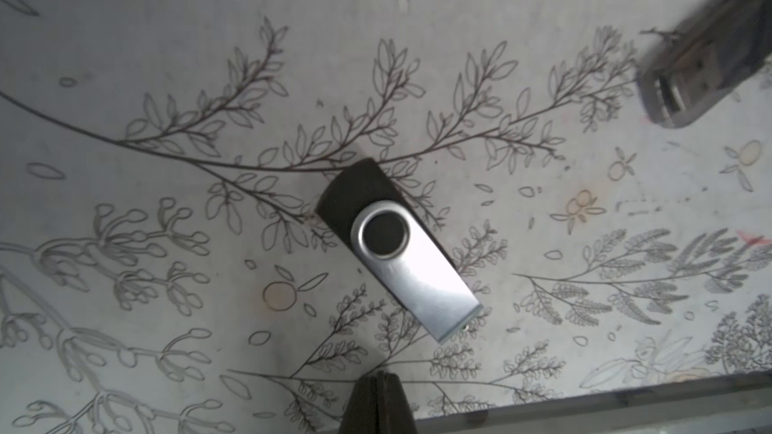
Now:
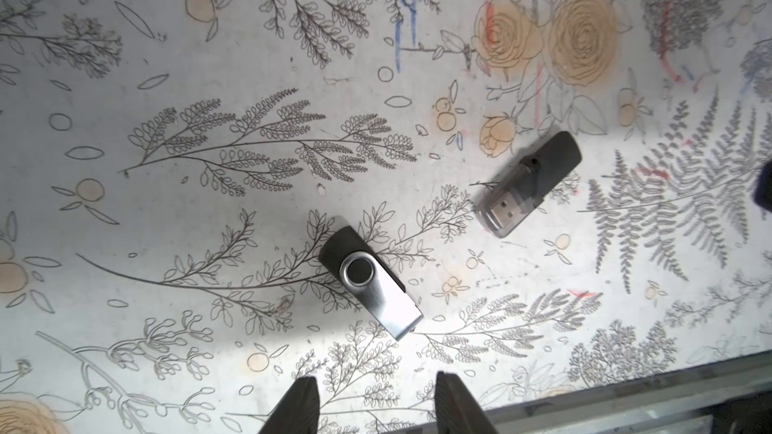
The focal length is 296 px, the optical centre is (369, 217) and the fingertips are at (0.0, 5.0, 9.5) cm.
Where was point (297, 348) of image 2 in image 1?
[341, 279]
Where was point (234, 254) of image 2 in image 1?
[247, 106]
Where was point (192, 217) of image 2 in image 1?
[176, 21]
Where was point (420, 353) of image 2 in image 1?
[519, 306]
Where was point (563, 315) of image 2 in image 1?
[721, 269]
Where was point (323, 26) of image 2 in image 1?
out of view
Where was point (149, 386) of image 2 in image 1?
[107, 318]
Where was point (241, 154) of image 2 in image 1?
out of view
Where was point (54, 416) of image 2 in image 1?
out of view
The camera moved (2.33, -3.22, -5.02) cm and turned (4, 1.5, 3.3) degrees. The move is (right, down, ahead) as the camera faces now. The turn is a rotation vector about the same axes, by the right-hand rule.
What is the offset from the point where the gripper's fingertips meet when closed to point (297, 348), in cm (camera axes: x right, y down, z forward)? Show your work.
Same point in image 1: (341, 279)
Lens distortion: small, but non-square pixels can throw off triangulation
Estimated depth ≈ 13.4 cm
Right of the camera ≈ -3.2 cm
Down from the camera ≈ 5.6 cm
From the fingertips = (right, down, depth) - fingertips = (-3.2, 5.6, 13.4) - (0.0, 5.0, 9.5) = (-3.2, 0.6, 3.9) cm
Between the fingers? no
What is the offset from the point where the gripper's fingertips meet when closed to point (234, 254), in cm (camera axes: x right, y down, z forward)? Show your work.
Same point in image 1: (247, 106)
Lens distortion: small
Corrected for the turn = (247, 106) rotated by (-4, -1.5, -3.3) degrees = (235, 135)
Shift in y = 135 - 254 = -119 px
Pixels from centre = 135 - 217 = -82 px
Depth = (focal length · move down - pixels from centre · move ahead) / shift = (296 · (-3.22) - (-82) · (-5.02)) / (-119) = (-953.12 - 411.64) / (-119) = -1364.76 / (-119) = 11.5 cm
Right of the camera = (x - centre x) · depth / focal length = (234 - 369) · 11.5 / 296 = -5.2 cm
Down from the camera = (y - centre y) · depth / focal length = (254 - 217) · 11.5 / 296 = 1.4 cm
From the fingertips = (right, down, depth) - fingertips = (-5.2, 1.4, 11.5) - (0.0, 5.0, 9.5) = (-5.2, -3.6, 2.0) cm
Between the fingers? no
